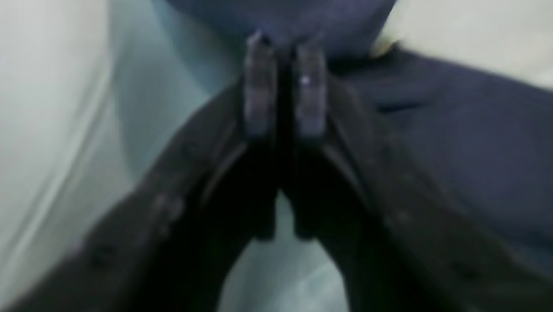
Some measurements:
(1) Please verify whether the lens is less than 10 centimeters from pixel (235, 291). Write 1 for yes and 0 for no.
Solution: 0
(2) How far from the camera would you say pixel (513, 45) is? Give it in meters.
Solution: 0.193 meters
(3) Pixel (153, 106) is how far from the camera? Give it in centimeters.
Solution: 16.4 centimeters
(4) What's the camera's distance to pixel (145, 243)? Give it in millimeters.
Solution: 67 millimeters
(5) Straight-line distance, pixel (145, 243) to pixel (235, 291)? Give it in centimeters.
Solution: 11.4 centimeters
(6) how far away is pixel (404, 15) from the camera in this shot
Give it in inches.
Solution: 7.3 inches
